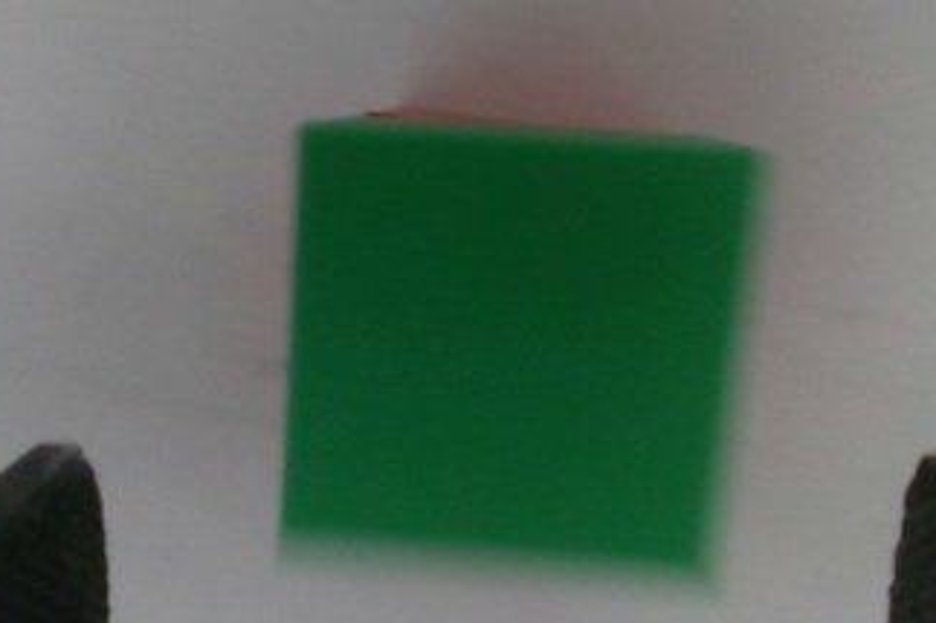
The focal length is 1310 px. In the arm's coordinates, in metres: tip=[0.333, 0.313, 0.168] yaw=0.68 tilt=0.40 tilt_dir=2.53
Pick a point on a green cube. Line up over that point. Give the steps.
Green cube: pixel (520, 343)
Going straight down, the gripper lands at: (521, 463)
Error right in the picture: about -0.001 m
Error up in the picture: about 0.015 m
Picture right, in the arm's axes = (cos(yaw), sin(yaw)) = (cos(0.68), sin(0.68)) = (0.778, 0.629)
Picture up, in the arm's axes = (-sin(yaw), cos(yaw)) = (-0.629, 0.778)
Move = error right * picture right + error up * picture up = -0.001 * (0.778, 0.629) + 0.015 * (-0.629, 0.778) = (-0.010, 0.011) m
Goal = tip + move = (0.333, 0.313) + (-0.010, 0.011) = (0.323, 0.324) m
Distance to move = sqrt((-0.010)^2 + 0.011^2) = 0.015 m
Already lined up (within 0.02 m)? 0.015 < 0.02, so yes
